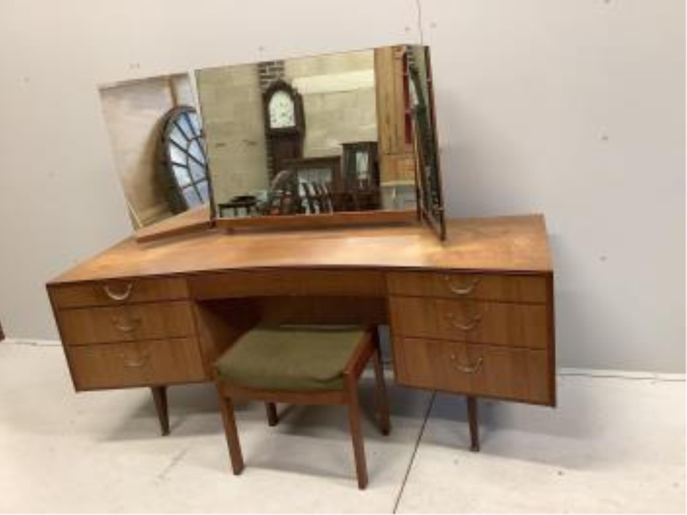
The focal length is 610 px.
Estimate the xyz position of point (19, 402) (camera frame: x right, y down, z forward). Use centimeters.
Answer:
(-140, 63, 265)

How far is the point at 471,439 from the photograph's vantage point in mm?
1964

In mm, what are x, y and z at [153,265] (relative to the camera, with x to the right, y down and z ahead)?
(-635, 25, 2053)

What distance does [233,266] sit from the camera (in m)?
1.93

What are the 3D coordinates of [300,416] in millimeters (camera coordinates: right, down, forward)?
(-160, 591, 2283)

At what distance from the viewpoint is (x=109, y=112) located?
2.36 meters

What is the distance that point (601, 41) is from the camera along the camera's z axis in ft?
6.36

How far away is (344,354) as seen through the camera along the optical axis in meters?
1.82

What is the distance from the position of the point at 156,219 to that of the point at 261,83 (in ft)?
2.22

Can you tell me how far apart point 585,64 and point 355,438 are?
1.38 metres

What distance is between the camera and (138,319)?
2.01 metres

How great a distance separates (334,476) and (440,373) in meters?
0.48

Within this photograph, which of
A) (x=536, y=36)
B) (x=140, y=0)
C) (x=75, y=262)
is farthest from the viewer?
(x=75, y=262)

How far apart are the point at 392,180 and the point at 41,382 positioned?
1.89 m

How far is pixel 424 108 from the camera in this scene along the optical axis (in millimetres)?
1862

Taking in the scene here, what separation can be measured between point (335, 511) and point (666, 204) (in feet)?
4.73

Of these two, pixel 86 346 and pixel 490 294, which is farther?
pixel 86 346

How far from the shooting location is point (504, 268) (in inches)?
64.3

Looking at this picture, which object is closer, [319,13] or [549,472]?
[549,472]

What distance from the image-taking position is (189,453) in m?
2.14

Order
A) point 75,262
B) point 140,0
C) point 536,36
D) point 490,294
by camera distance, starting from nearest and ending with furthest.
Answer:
point 490,294 → point 536,36 → point 140,0 → point 75,262

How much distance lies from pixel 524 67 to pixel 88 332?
66.8 inches
